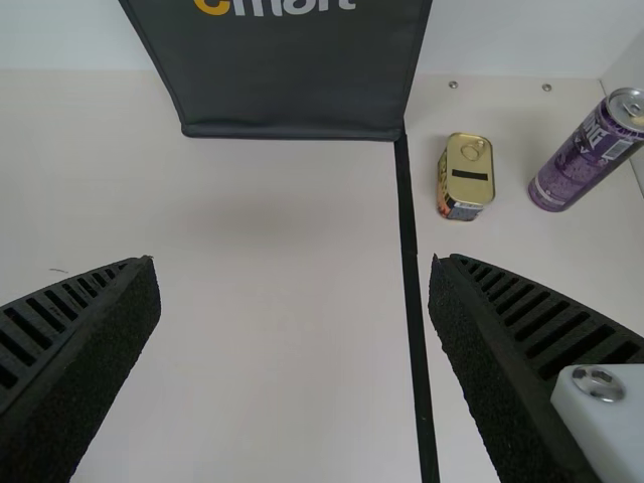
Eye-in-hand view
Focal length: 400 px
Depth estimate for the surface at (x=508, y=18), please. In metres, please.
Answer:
0.513 m
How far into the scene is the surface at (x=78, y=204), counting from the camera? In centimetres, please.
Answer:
49.1 cm
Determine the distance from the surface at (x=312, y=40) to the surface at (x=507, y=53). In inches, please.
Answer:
12.8 in
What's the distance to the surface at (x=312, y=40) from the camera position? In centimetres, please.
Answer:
40.2 cm
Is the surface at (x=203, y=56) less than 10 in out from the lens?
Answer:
no
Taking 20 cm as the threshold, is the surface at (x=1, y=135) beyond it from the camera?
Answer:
yes
